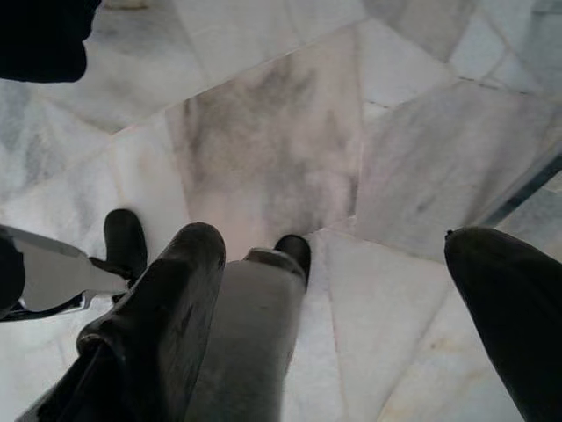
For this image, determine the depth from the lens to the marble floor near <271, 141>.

62.8 centimeters

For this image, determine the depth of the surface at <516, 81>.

60.5 centimeters

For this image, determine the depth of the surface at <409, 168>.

61.0 centimeters

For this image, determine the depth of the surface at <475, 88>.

60.7 centimeters

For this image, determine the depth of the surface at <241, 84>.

63.3 centimeters

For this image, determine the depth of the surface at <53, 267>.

36.8 centimeters

